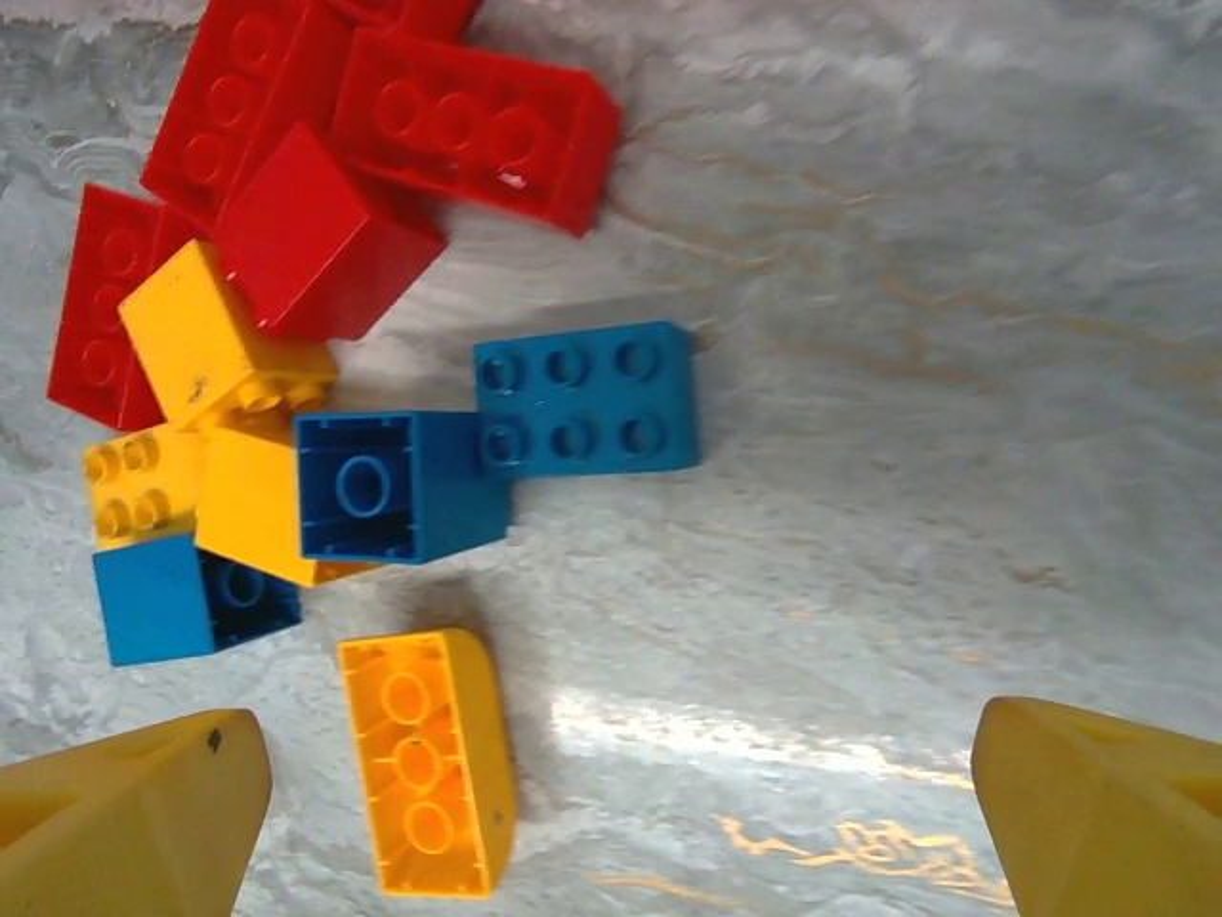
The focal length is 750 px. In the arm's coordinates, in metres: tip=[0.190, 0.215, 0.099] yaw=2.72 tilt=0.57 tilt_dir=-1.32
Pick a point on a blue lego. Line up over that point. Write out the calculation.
Blue lego: at (396, 488)
Going straight down, the gripper lands at: (755, 609)
Error right in the image ≈ -0.066 m
Error up in the image ≈ 0.030 m
Image right, in the arm's axes = (cos(yaw), sin(yaw)) = (cos(2.72), sin(2.72)) = (-0.912, 0.409)
Image up, in the arm's axes = (-sin(yaw), cos(yaw)) = (-0.409, -0.912)
Move = error right * image right + error up * image up = -0.066 * (-0.912, 0.409) + 0.030 * (-0.409, -0.912) = (0.048, -0.054) m
Target = tip + move = (0.190, 0.215) + (0.048, -0.054) = (0.238, 0.161) m
Distance to move = sqrt(0.048^2 + (-0.054)^2) = 0.072 m
Lined up to begin with (within 0.02 m)? 0.072 >= 0.02, so no
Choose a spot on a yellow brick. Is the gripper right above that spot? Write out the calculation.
Yellow brick: at (214, 367)
Going straight down, the gripper lands at: (755, 609)
Error right in the image ≈ -0.125 m
Error up in the image ≈ 0.059 m
Image right, in the arm's axes = (cos(yaw), sin(yaw)) = (cos(2.72), sin(2.72)) = (-0.912, 0.409)
Image up, in the arm's axes = (-sin(yaw), cos(yaw)) = (-0.409, -0.912)
Move = error right * image right + error up * image up = -0.125 * (-0.912, 0.409) + 0.059 * (-0.409, -0.912) = (0.090, -0.105) m
Target = tip + move = (0.190, 0.215) + (0.090, -0.105) = (0.280, 0.110) m
Distance to move = sqrt(0.090^2 + (-0.105)^2) = 0.138 m
Lined up (within 0.02 m)? 0.138 >= 0.02, so no
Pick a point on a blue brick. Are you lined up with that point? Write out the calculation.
Blue brick: at (176, 600)
Going straight down, the gripper lands at: (755, 609)
Error right in the image ≈ -0.142 m
Error up in the image ≈ 0.000 m
Image right, in the arm's axes = (cos(yaw), sin(yaw)) = (cos(2.72), sin(2.72)) = (-0.912, 0.409)
Image up, in the arm's axes = (-sin(yaw), cos(yaw)) = (-0.409, -0.912)
Move = error right * image right + error up * image up = -0.142 * (-0.912, 0.409) + 0.000 * (-0.409, -0.912) = (0.130, -0.058) m
Target = tip + move = (0.190, 0.215) + (0.130, -0.058) = (0.320, 0.157) m
Distance to move = sqrt(0.130^2 + (-0.058)^2) = 0.142 m
Lined up (within 0.02 m)? 0.142 >= 0.02, so no
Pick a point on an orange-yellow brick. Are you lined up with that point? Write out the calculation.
Orange-yellow brick: at (422, 688)
Going straight down, the gripper lands at: (755, 609)
Error right in the image ≈ -0.076 m
Error up in the image ≈ -0.020 m
Image right, in the arm's axes = (cos(yaw), sin(yaw)) = (cos(2.72), sin(2.72)) = (-0.912, 0.409)
Image up, in the arm's axes = (-sin(yaw), cos(yaw)) = (-0.409, -0.912)
Move = error right * image right + error up * image up = -0.076 * (-0.912, 0.409) + (-0.020) * (-0.409, -0.912) = (0.077, -0.013) m
Target = tip + move = (0.190, 0.215) + (0.077, -0.013) = (0.267, 0.202) m
Distance to move = sqrt(0.077^2 + (-0.013)^2) = 0.078 m
Lined up (within 0.02 m)? 0.078 >= 0.02, so no
